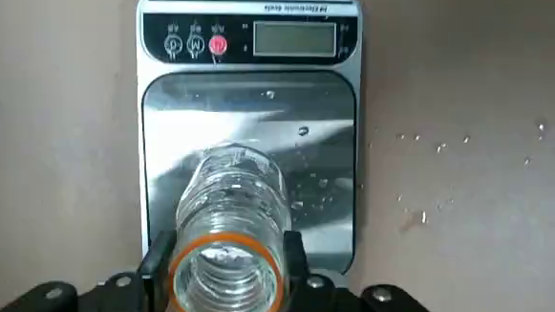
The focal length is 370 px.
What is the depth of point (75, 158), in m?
0.27
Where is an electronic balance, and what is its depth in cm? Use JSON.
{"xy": [247, 65], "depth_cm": 23.9}
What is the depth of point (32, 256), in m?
0.27
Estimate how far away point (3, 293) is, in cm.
27.6
